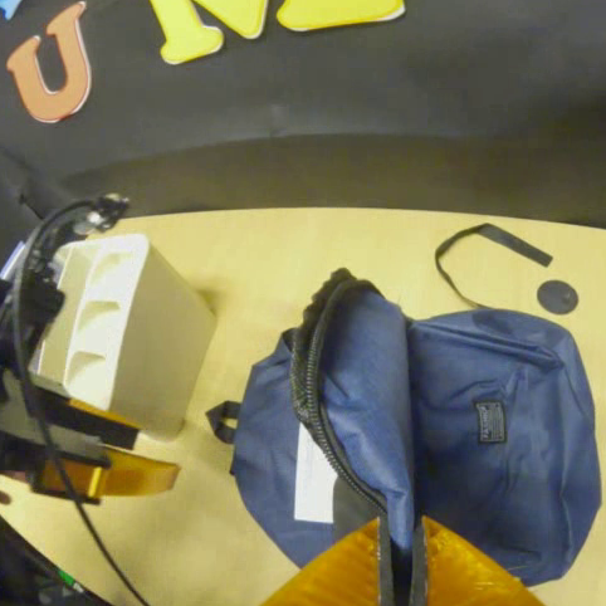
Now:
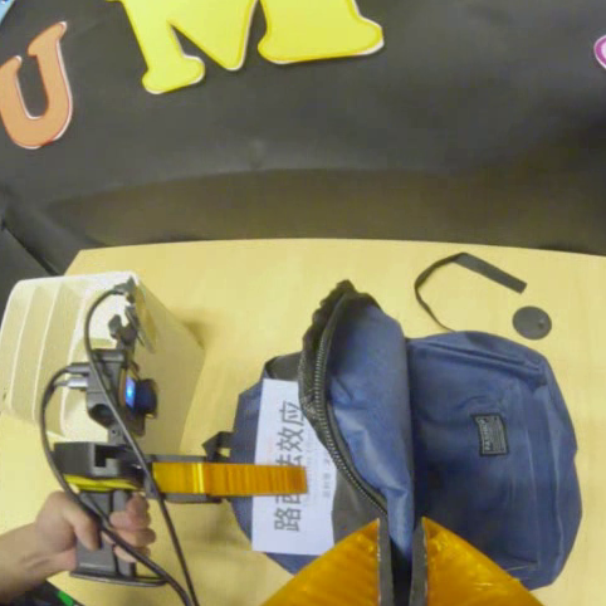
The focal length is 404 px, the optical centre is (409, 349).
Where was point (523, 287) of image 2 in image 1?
[549, 260]
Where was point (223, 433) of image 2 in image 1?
[230, 402]
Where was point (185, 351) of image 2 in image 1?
[196, 318]
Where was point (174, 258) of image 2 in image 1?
[189, 227]
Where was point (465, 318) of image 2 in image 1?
[488, 290]
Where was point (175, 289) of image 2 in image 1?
[189, 257]
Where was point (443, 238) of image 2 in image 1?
[465, 209]
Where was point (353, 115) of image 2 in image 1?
[374, 80]
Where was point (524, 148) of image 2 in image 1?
[551, 116]
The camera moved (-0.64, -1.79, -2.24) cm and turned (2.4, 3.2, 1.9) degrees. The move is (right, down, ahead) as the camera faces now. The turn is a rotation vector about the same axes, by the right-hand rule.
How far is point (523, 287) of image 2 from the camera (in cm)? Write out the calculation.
Same point in image 1: (549, 260)
Lens distortion: too large to triangulate
Estimated depth ≈ 56.0 cm
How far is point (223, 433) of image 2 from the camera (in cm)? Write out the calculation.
Same point in image 1: (230, 402)
Lens distortion: too large to triangulate
Estimated depth ≈ 48.3 cm
